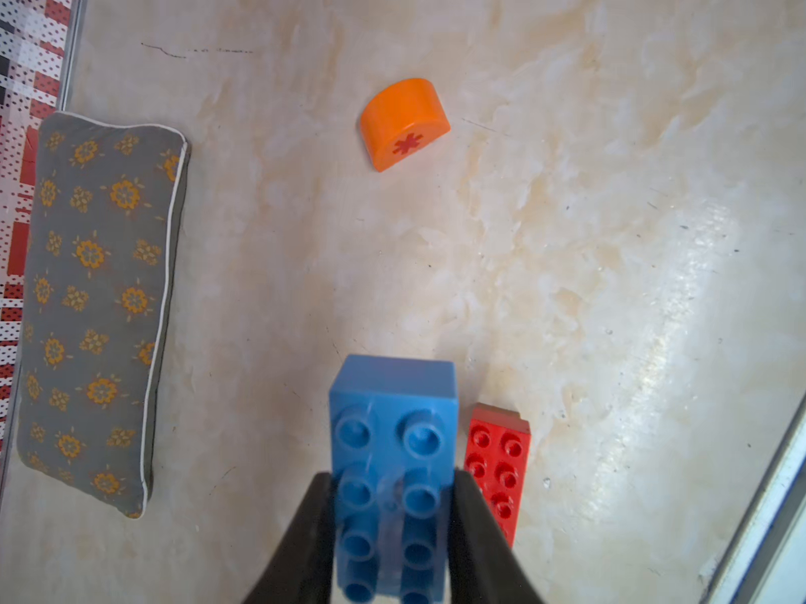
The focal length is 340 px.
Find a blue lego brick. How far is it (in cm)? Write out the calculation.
Pixel: (393, 397)
Edge pixels: (335, 478), (452, 481)
Size in the image = sqrt((452 - 335)**2 + (481 - 478)**2) = 117 px
True size ~ 2.9 cm
Depth = focal length * true size / size in the image = 340 * 2.9 / 117 = 8.4 cm
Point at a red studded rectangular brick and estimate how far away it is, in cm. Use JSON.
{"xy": [497, 449], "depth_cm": 18.3}
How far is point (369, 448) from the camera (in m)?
0.080
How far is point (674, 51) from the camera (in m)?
0.215
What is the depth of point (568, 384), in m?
0.240
